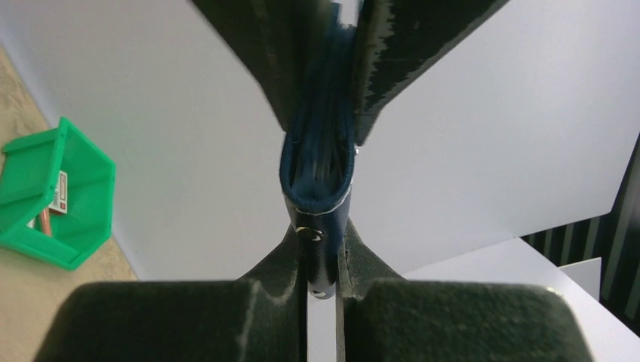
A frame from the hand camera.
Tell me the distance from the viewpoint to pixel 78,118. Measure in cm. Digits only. 56.8
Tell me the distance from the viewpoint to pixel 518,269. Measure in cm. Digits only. 83.2
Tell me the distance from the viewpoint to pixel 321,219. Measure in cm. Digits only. 7.7
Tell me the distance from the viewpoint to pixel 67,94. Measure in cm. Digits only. 55.0
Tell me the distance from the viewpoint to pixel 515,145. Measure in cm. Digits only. 76.1
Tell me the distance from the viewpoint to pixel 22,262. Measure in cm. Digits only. 42.0
